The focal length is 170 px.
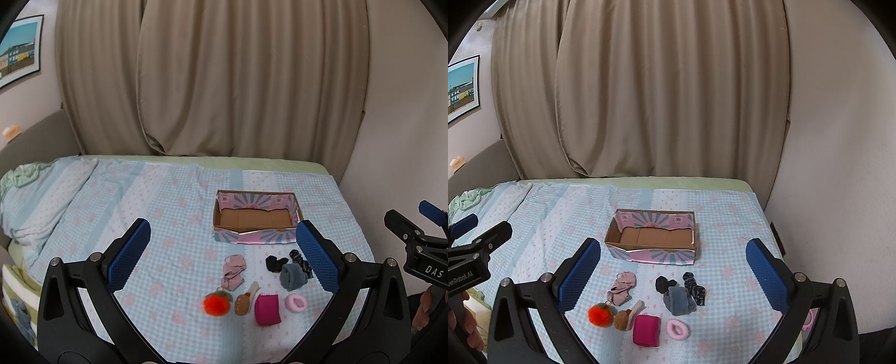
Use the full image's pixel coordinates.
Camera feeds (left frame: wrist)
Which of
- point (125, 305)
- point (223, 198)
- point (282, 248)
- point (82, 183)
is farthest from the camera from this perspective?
point (82, 183)

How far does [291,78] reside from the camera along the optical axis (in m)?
0.778

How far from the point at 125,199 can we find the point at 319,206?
0.945m

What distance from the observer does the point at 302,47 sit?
26.65 inches

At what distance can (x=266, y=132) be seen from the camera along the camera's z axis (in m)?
1.009

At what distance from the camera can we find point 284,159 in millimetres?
1093

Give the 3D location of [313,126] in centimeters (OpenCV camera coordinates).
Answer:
(55.2, -29.5, 93.8)

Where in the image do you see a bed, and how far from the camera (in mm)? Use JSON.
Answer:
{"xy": [173, 196], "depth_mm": 785}

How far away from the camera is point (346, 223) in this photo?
0.625 metres

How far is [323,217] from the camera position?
671mm

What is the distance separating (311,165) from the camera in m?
1.049

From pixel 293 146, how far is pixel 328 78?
503 millimetres

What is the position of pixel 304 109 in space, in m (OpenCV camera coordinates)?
(0.474, -0.383, 0.898)

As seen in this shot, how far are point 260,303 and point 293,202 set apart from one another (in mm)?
408

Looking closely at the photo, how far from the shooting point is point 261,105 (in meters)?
0.915

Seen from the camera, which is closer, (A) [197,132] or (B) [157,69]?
(B) [157,69]

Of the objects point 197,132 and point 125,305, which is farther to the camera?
point 197,132

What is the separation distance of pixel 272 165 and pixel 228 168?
280mm
